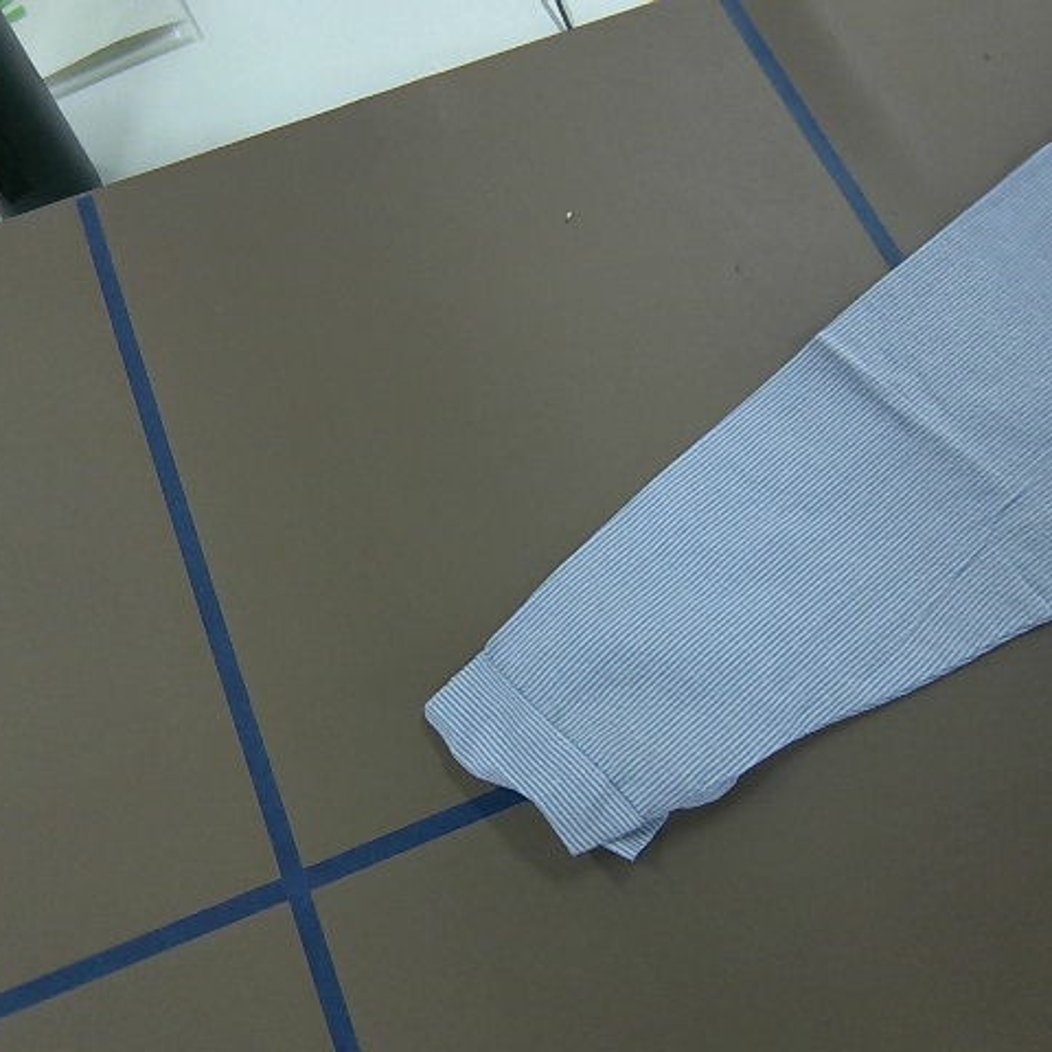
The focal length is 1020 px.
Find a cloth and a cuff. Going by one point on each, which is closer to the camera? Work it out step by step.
Cloth: pixel (974, 450), depth ≈ 51.2 cm
Cuff: pixel (498, 735), depth ≈ 46.4 cm
Depths: 46.4 < 51.2
Answer: cuff
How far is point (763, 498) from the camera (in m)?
0.509
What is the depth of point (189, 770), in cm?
47.2
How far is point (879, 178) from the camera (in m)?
0.571
